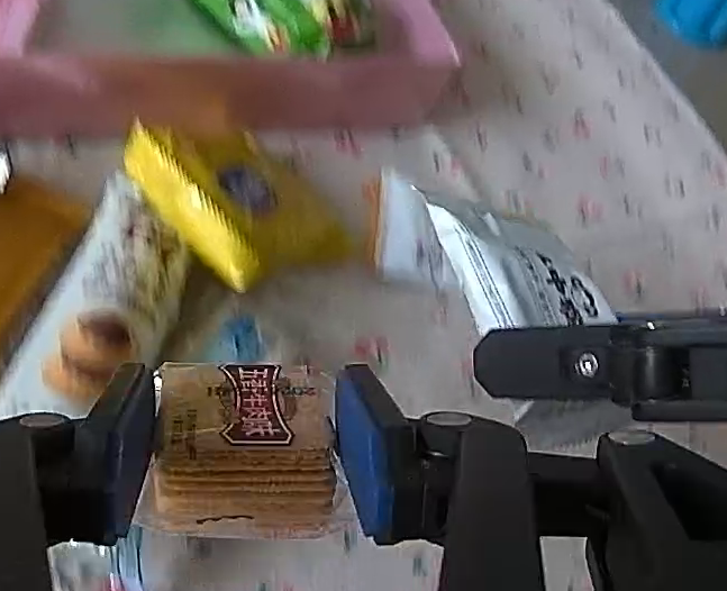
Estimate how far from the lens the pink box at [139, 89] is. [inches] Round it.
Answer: 11 inches.
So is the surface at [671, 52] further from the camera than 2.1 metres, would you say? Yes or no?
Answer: No.
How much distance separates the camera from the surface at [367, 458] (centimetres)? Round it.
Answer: 11 centimetres.
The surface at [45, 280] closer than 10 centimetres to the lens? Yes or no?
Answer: No.
